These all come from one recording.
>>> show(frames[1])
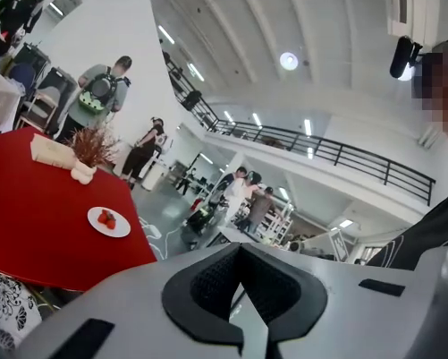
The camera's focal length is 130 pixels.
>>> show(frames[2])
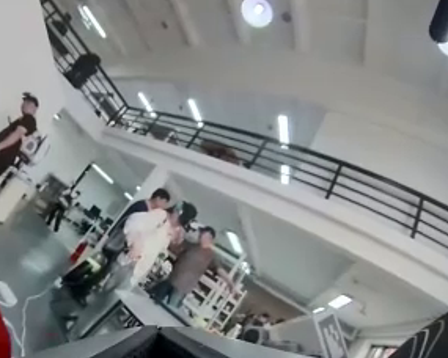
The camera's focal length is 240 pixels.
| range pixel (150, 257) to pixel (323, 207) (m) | 2.30 |
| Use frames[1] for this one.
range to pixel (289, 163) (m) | 3.10 |
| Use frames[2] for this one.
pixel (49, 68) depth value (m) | 2.73 |
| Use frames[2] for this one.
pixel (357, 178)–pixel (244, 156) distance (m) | 1.84 |
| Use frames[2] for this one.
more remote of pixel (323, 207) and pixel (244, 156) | pixel (244, 156) |
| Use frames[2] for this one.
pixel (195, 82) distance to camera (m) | 5.09 |
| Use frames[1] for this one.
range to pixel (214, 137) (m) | 5.15 |
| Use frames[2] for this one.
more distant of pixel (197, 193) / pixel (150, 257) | pixel (197, 193) |
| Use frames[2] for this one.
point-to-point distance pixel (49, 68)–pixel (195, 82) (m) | 3.02 |
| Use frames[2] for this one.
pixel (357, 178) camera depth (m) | 3.42 |
